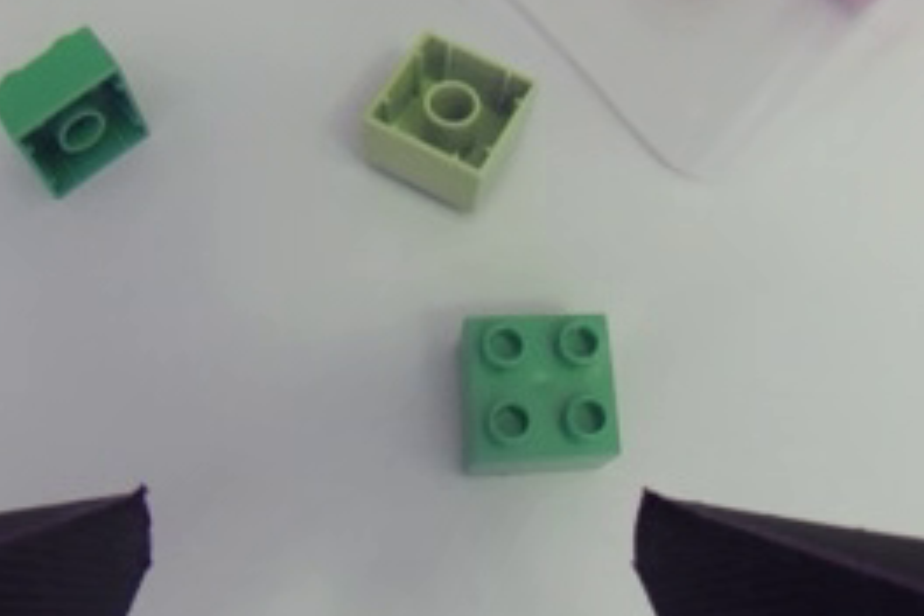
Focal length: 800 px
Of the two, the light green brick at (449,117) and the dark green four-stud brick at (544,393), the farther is the light green brick.
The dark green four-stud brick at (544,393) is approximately 3.3 centimetres in width.
